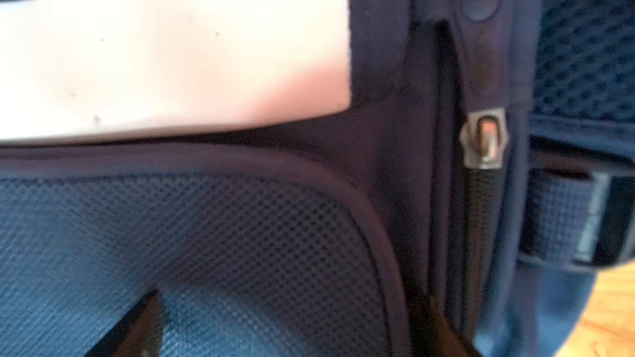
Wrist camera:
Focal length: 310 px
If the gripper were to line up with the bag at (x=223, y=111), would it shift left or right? left
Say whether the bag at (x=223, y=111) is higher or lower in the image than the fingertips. higher
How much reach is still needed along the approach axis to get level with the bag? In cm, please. 0.7
